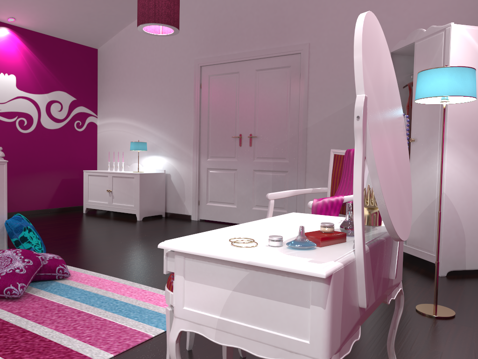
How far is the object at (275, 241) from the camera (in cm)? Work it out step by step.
Endpoints: (268, 240), (282, 240)
True size ≈ 3.9 cm
Size in pixels = 282 - 268 = 14 px
Focal length ≈ 410 px
Depth = focal length × true size / size in pixels = 410 × 3.9 / 14 = 114.2 cm
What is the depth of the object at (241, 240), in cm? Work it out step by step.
Endpoints: (229, 240), (254, 240)
True size ≈ 7.2 cm
Size in pixels = 254 - 229 = 25 px
Depth = focal length × true size / size in pixels = 410 × 7.2 / 25 = 118.1 cm
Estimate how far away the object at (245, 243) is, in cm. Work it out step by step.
Endpoints: (231, 243), (257, 243)
True size ≈ 7.1 cm
Size in pixels = 257 - 231 = 26 px
Depth = focal length × true size / size in pixels = 410 × 7.1 / 26 = 112.0 cm
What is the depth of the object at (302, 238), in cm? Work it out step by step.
Endpoints: (300, 226), (314, 247)
True size ≈ 6.8 cm
Size in pixels = √((314 - 300)² + (247 - 226)²) = 25 px
Depth = focal length × true size / size in pixels = 410 × 6.8 / 25 = 111.5 cm
